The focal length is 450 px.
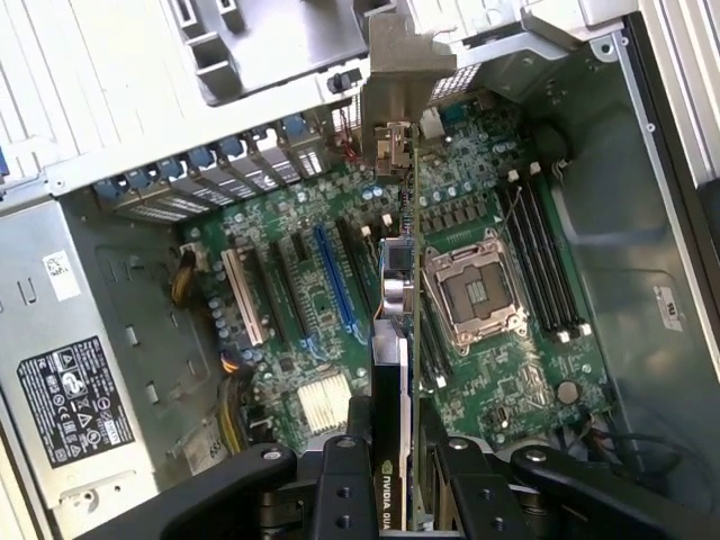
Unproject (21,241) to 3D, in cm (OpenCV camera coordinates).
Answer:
(-19.1, -1.9, 24.8)

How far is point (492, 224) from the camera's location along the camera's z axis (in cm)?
39.4

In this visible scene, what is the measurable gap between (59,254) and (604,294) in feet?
1.283

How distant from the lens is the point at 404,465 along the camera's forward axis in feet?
0.470

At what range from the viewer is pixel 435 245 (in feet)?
1.292

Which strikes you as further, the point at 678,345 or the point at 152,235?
the point at 152,235

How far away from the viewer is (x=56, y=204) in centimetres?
24.7

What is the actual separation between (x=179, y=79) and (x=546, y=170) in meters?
0.343

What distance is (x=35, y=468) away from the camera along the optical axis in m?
0.253

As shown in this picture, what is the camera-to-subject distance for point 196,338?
1.206 feet

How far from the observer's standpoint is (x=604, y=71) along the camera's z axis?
10.33 inches

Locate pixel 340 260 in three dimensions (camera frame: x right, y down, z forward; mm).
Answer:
(-18, -13, 393)

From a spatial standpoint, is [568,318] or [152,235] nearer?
[152,235]

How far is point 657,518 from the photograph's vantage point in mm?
82

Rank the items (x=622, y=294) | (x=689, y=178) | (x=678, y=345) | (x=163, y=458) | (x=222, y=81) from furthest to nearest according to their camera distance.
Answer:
1. (x=222, y=81)
2. (x=622, y=294)
3. (x=678, y=345)
4. (x=163, y=458)
5. (x=689, y=178)

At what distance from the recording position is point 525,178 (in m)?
0.389

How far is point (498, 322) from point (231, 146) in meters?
0.266

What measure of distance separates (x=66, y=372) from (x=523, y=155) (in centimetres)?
37.8

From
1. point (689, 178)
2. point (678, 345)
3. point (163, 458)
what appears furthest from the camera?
point (678, 345)

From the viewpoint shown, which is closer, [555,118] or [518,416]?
[555,118]

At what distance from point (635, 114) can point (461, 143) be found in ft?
0.524

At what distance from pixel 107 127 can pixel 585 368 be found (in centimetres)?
49.2

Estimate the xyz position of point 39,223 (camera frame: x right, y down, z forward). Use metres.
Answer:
(-0.181, -0.029, 0.247)
